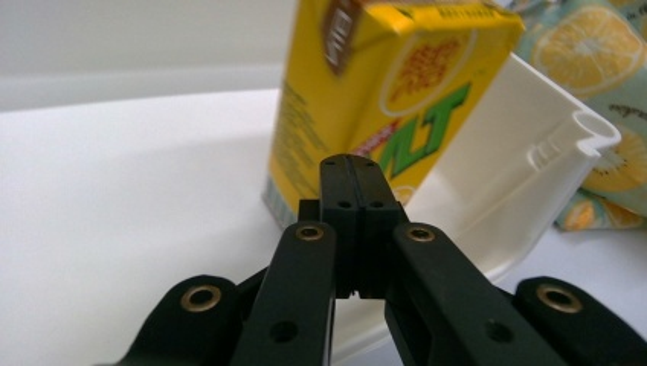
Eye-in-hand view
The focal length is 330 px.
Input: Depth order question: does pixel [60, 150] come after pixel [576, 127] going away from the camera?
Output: yes
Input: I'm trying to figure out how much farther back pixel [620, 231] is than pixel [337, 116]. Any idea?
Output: 114 millimeters
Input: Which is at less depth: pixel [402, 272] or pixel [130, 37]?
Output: pixel [402, 272]
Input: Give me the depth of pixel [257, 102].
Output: 224 millimeters
